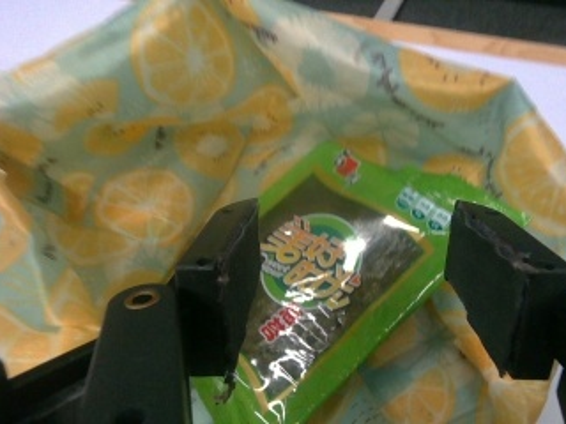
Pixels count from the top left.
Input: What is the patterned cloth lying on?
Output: A white surface
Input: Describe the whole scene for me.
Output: A shiny green packet with a dark middle and colourful lettering lies on a crumpled cloth printed with yellow and orange citrus fruit. The cloth is spread over a white surface, and two black gripper fingers reach in from the left and right.
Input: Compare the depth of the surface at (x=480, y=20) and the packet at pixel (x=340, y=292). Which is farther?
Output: the surface at (x=480, y=20)
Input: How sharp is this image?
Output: It is somewhat soft and grainy, with little fine detail.
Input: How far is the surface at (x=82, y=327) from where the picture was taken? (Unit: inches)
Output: about 5.1 inches
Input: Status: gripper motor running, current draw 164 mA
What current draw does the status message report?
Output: 164 mA
